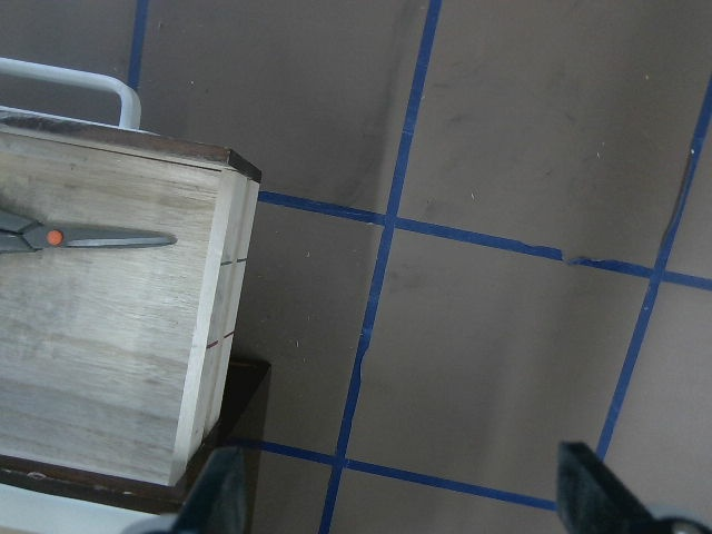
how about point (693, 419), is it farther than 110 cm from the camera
no

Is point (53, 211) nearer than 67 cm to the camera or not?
yes

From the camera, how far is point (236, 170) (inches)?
12.0 in or so.

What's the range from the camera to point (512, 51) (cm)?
It's 42.3 cm away.

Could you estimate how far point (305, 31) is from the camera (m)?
Around 0.430 m.

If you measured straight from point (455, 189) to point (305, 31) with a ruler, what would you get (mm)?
approx 183 mm

